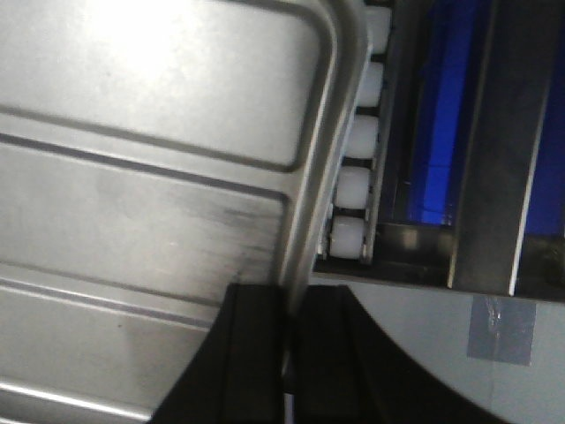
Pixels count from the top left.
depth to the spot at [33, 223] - 128 mm
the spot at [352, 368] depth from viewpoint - 77 mm
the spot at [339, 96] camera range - 114 mm
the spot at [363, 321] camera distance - 89 mm
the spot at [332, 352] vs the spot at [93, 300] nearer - the spot at [332, 352]
